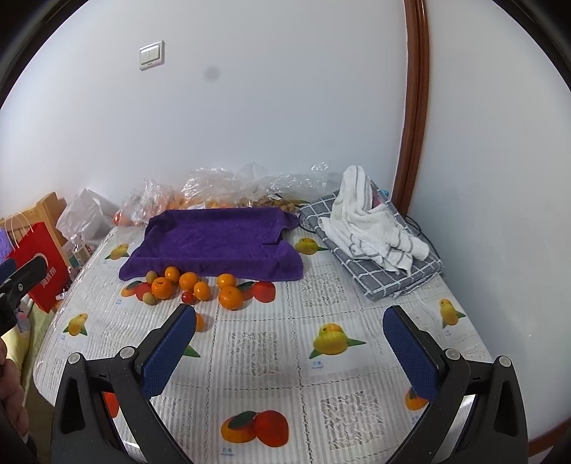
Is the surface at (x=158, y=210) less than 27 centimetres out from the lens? No.
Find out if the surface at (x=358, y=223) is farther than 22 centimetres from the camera Yes.
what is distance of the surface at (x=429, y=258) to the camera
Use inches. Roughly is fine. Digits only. 17
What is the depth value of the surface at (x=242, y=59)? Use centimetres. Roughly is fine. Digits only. 43
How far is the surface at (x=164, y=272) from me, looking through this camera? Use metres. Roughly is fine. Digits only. 0.39
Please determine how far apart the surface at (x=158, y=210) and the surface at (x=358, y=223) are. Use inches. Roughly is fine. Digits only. 21
